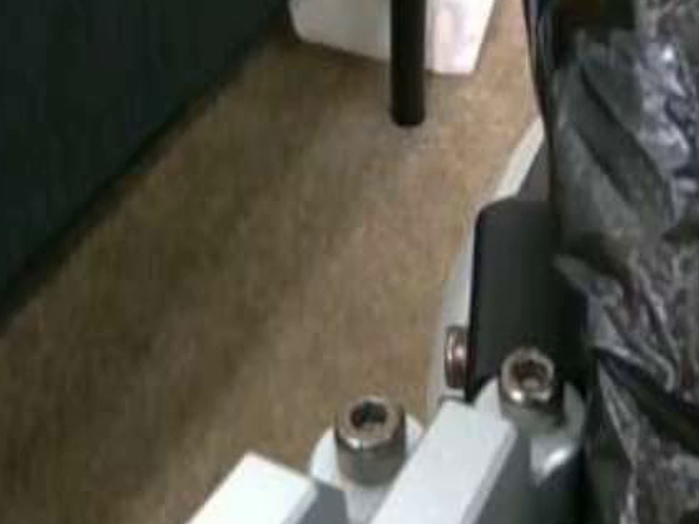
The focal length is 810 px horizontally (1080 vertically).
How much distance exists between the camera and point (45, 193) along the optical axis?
1.017 feet

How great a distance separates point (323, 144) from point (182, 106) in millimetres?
225

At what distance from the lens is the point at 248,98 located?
1.912 ft

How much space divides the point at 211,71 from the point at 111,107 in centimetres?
4.8

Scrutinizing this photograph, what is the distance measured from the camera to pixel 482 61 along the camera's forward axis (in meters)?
0.59

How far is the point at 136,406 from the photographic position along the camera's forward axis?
49.4 centimetres

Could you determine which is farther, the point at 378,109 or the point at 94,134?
the point at 378,109

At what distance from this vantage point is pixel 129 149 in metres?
0.33

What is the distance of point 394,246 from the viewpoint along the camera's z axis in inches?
20.77

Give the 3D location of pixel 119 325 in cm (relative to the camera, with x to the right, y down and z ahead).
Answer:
(-13.1, 2.7, 51.6)

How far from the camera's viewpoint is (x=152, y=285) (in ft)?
1.73

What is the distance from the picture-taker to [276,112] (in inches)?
22.72

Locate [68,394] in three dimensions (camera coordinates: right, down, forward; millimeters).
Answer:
(-154, 55, 500)

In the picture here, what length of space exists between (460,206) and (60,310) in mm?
247

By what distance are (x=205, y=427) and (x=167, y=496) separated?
34 mm

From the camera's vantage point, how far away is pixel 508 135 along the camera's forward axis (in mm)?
561

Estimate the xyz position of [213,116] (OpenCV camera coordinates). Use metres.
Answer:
(-0.090, -0.077, 0.581)

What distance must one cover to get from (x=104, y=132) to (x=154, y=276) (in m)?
0.22

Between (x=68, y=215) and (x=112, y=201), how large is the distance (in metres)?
0.23
